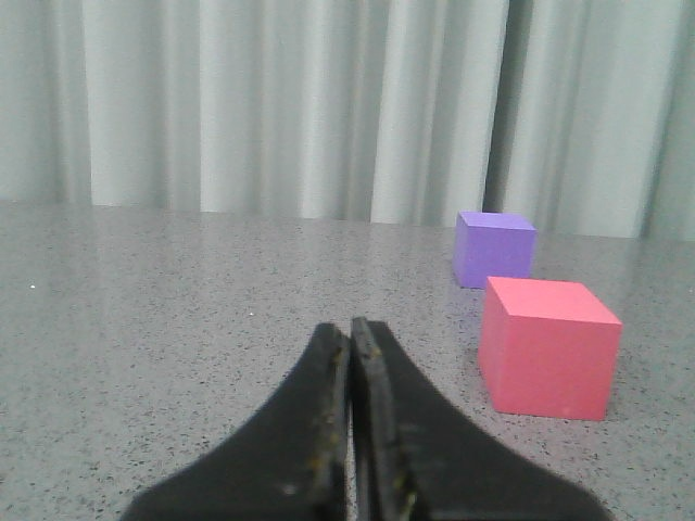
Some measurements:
What's the distance from my viewpoint to point (29, 399)? Answer: 29.0 centimeters
What's the distance from my viewpoint to point (236, 176)? Answer: 72.0 centimeters
What's the distance from my viewpoint to point (642, 452)? Answer: 27.6 centimeters
What's the distance from my viewpoint to point (518, 466)? Answer: 6.5 centimeters
What's the distance from my viewpoint to point (566, 416)? Answer: 30.0 centimeters
